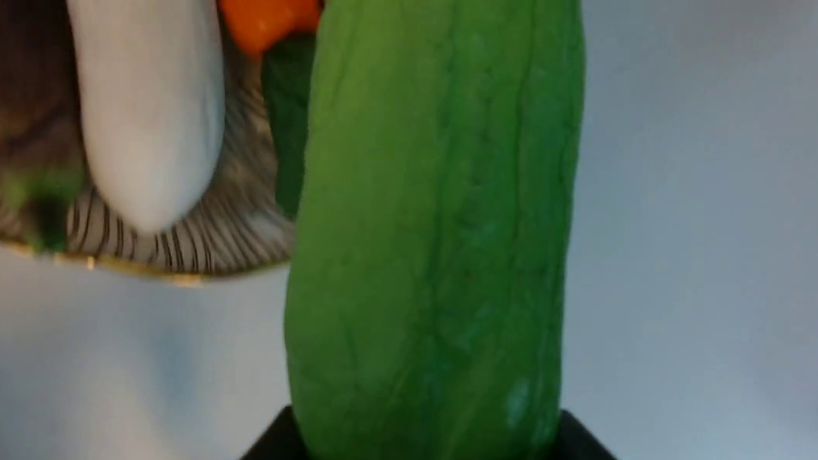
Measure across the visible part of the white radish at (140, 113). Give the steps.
True size ≈ 4.2 cm
Endpoints: (82, 120), (223, 104)
Apparent size = √((223 − 82)² + (120 − 104)²) = 142 px
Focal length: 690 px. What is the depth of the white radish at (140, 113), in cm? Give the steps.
Depth = focal length × true size ÷ apparent size = 690 × 4.2 ÷ 142 = 20.4 cm
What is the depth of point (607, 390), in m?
0.302
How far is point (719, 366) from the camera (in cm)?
31.8
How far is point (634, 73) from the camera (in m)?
0.320
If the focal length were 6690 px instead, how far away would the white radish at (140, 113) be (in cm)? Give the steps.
Depth = focal length × true size ÷ apparent size = 6690 × 4.2 ÷ 142 = 197.9 cm
